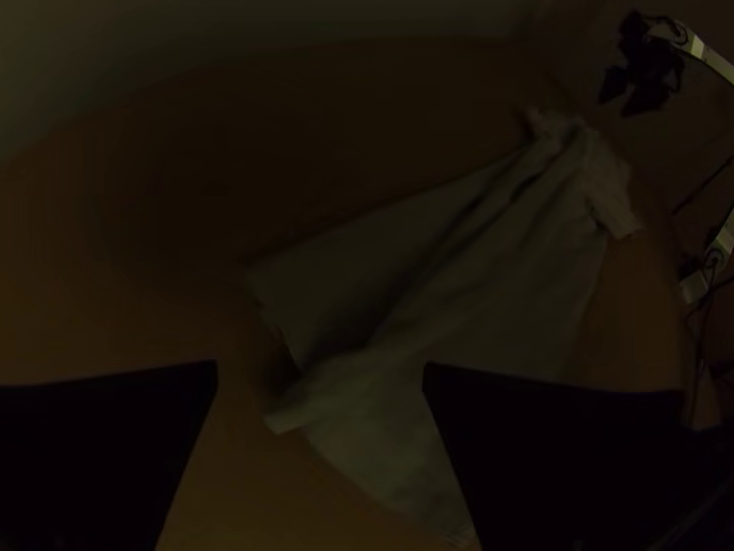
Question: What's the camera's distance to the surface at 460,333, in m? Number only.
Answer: 0.248

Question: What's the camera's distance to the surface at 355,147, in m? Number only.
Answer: 0.300

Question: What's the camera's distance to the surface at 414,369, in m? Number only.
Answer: 0.220

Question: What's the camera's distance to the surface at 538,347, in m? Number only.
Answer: 0.268

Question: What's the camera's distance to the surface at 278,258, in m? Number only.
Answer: 0.217

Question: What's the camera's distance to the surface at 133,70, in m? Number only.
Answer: 0.240

